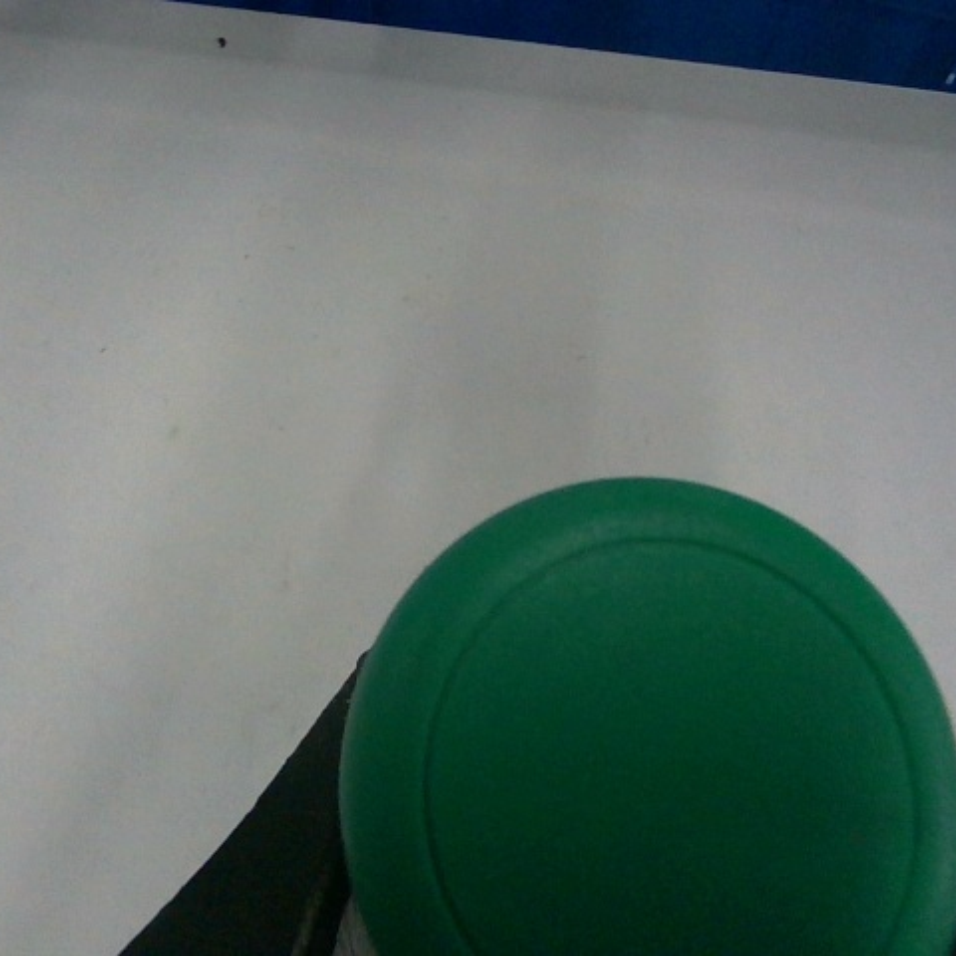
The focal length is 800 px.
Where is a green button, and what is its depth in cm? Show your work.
Location: (648, 727)
Endpoints: (351, 717), (947, 717)
Apparent size = 947 - 351 = 596 px
Physical size ≈ 4.7 cm
Distance = focal length * physical size / apparent size = 800 * 4.7 / 596 = 6.3 cm
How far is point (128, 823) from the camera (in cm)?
20.8
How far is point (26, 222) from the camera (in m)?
0.313
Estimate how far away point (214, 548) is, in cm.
24.5
